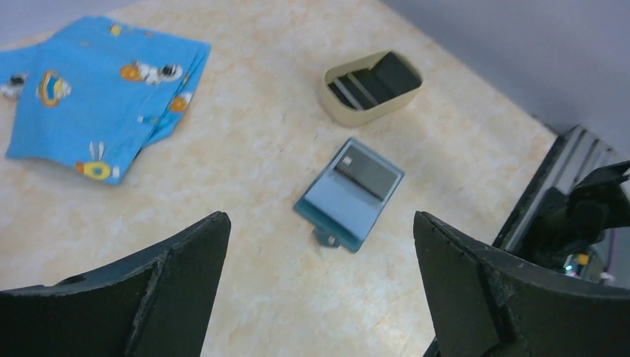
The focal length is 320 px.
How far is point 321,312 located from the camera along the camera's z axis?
1.257 ft

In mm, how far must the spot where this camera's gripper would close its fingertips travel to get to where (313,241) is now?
280

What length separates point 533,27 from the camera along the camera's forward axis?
630 mm

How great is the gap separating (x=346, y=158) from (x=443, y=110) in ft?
0.82

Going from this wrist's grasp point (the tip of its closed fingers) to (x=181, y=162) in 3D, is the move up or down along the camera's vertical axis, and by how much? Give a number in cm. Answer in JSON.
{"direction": "up", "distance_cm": 4.1}

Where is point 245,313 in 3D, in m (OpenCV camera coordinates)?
(-0.085, 0.153, 0.363)

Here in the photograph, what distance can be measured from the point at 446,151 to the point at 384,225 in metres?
0.20

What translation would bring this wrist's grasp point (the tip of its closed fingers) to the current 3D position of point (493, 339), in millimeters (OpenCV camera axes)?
(44, 21, -69)

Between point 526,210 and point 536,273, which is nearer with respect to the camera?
point 536,273

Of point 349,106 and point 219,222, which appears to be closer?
point 219,222

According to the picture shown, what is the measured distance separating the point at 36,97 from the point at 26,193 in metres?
0.12

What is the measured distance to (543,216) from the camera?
0.51 m

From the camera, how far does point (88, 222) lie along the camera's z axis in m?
0.37

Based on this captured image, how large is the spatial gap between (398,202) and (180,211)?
0.998 feet

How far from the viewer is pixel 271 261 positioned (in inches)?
15.66

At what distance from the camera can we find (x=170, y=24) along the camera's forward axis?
1.801 feet

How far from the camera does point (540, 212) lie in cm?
52.5

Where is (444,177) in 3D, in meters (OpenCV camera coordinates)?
(0.205, -0.002, 0.526)

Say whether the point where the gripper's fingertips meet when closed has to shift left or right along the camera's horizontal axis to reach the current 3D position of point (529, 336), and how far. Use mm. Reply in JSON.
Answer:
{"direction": "right", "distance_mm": 44}

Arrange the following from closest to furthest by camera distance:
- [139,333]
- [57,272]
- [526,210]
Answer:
1. [139,333]
2. [57,272]
3. [526,210]

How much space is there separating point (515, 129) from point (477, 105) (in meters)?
0.09

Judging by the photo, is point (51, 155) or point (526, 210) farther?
point (526, 210)

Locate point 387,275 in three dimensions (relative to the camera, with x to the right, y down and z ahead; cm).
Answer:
(8.9, 12.8, 42.3)

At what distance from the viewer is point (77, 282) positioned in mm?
72

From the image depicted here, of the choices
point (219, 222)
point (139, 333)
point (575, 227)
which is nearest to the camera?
point (139, 333)

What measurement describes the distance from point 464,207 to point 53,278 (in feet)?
1.78

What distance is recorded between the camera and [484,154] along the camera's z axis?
1.881 ft
